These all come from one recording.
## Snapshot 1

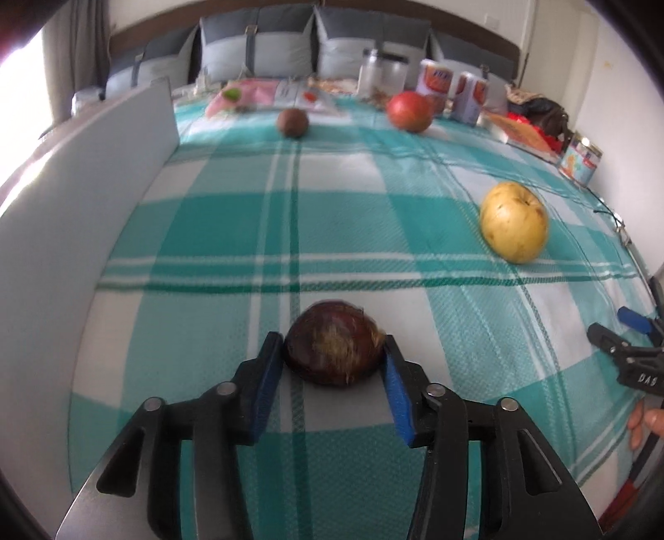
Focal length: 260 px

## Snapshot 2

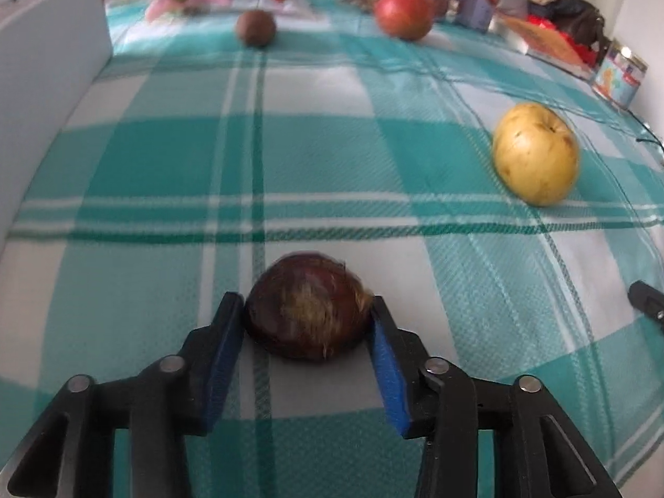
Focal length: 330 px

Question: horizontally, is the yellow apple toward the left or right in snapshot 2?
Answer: right

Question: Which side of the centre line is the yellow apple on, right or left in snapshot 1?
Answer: right

